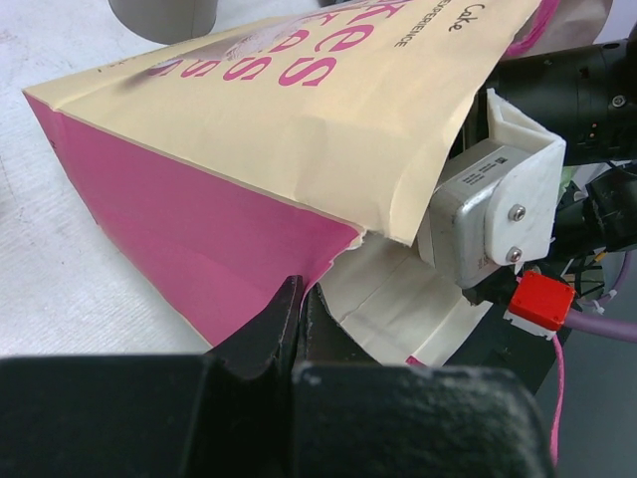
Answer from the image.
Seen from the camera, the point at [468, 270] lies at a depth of 5 in.
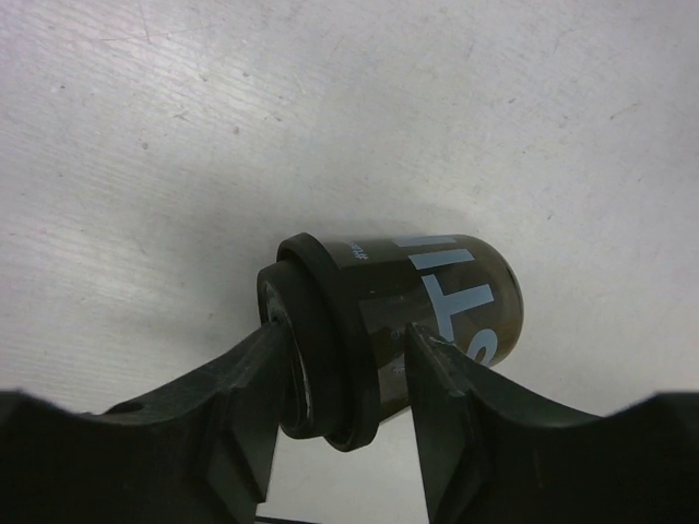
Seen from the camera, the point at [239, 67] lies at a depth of 7 in.
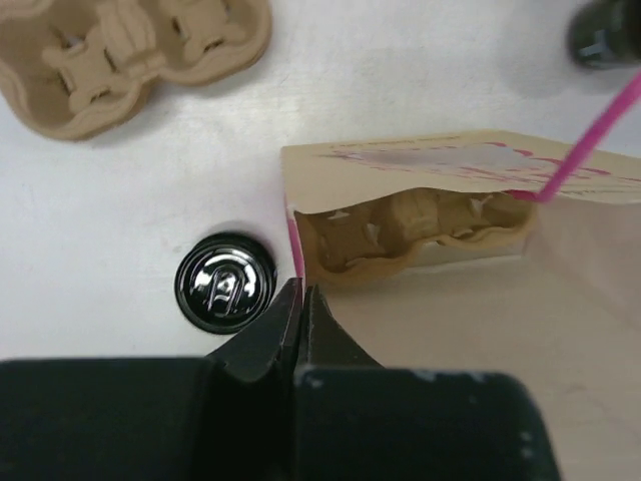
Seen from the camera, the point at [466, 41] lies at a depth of 15 in.
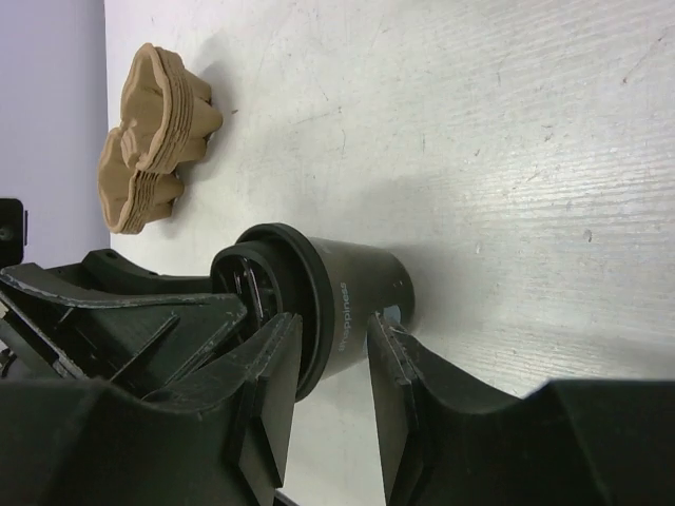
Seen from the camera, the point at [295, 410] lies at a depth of 14 in.
